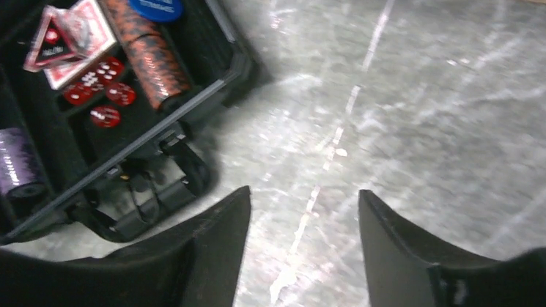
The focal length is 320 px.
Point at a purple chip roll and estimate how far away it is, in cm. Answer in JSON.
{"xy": [21, 185], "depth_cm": 31.9}
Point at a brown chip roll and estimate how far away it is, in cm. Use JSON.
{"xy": [162, 78], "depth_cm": 28.4}
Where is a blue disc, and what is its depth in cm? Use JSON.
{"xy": [155, 3], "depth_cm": 31.2}
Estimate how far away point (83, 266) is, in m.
0.043
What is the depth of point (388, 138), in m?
0.279
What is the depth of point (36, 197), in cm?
34.5
